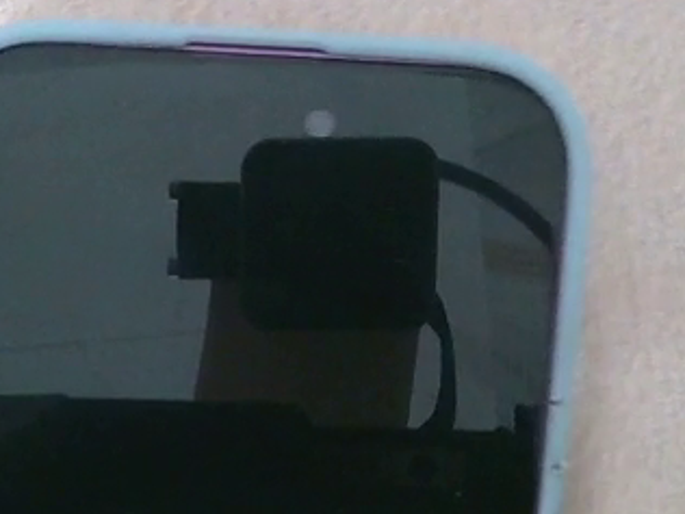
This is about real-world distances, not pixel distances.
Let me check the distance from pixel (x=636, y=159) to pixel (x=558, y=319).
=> 2.3 cm
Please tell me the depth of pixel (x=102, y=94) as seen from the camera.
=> 9.5 cm
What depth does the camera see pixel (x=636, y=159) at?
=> 10.8 cm
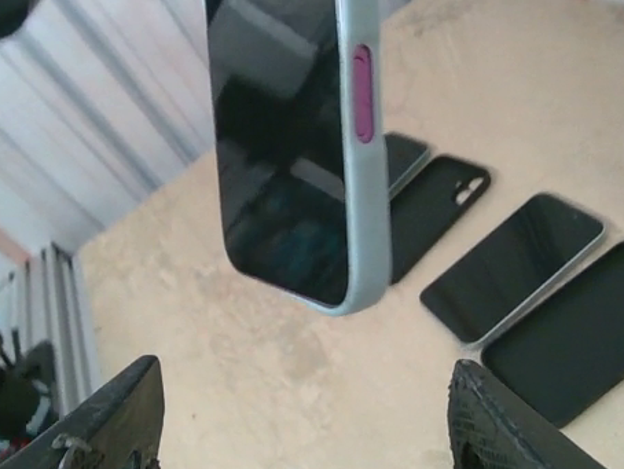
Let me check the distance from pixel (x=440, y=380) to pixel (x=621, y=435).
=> 12.0 cm
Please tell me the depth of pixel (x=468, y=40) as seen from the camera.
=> 68.0 cm
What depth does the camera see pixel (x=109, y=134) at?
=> 78.9 cm
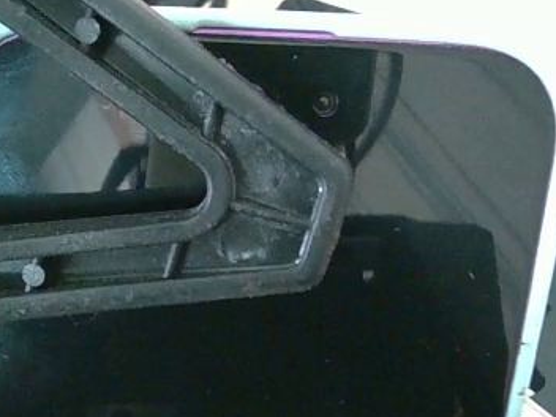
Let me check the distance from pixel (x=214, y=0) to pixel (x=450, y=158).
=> 36.9 cm
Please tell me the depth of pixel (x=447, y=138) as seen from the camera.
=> 7.9 cm
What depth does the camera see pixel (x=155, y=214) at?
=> 7.3 cm
